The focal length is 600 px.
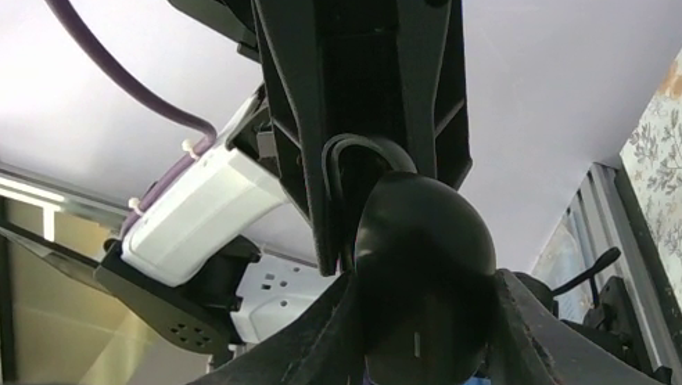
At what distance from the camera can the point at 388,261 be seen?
0.12 meters

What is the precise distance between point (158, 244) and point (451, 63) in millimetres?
306

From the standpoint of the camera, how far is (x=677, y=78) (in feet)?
1.84

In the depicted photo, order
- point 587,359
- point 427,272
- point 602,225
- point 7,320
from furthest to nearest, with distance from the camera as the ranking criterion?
1. point 7,320
2. point 602,225
3. point 427,272
4. point 587,359

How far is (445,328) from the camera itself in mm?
119

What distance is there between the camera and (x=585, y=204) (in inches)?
27.58

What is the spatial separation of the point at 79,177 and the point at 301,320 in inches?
33.83

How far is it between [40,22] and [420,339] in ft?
2.56

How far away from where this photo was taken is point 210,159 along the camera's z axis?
383 mm

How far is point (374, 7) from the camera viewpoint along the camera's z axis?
20.2 cm

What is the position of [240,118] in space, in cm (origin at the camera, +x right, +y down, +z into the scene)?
(-5.6, -4.3, 35.9)

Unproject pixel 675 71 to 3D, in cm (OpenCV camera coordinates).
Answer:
(34.2, -12.5, 57.1)

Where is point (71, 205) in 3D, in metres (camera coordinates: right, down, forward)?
(-0.369, 0.019, 0.895)

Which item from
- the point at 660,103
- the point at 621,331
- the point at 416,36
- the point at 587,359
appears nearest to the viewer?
the point at 587,359

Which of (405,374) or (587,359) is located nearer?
(587,359)

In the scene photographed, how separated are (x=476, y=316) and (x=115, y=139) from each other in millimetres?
798

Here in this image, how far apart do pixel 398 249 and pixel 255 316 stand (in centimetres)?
39.3

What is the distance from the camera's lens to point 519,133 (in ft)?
2.35

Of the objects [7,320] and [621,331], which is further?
[7,320]

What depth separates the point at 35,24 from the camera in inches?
30.46

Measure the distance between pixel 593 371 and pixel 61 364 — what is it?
158.12 inches

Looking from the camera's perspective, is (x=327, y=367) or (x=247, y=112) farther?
(x=247, y=112)

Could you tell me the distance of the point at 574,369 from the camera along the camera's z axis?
0.08 metres
